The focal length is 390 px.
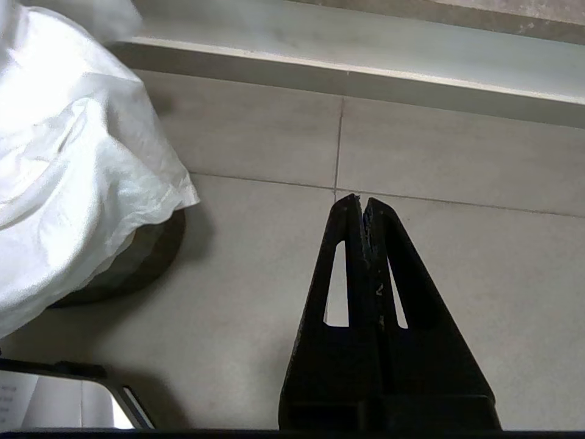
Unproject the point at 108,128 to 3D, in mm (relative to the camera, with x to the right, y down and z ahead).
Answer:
(-163, -82, 366)

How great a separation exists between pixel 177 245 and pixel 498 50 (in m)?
0.716

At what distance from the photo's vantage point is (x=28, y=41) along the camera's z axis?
1.544 ft

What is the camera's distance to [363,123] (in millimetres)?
871

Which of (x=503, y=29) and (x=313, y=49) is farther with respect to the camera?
(x=313, y=49)

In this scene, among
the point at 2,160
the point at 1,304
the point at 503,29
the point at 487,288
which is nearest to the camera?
the point at 1,304

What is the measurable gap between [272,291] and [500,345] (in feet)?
1.439

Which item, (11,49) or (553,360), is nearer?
(11,49)

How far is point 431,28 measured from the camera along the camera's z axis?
0.716 metres

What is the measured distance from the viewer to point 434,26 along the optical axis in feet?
2.327

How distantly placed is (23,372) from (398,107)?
81.0 centimetres

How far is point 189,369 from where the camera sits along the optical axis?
0.686 metres

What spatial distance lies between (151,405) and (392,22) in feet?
2.603

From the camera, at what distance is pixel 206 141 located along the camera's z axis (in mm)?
846

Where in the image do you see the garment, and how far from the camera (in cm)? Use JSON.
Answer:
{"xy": [40, 177], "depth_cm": 40.2}

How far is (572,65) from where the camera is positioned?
73.6 centimetres

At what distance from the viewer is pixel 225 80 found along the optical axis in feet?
2.932

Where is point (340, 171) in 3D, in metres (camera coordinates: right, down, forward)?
(0.104, -0.102, 0.826)
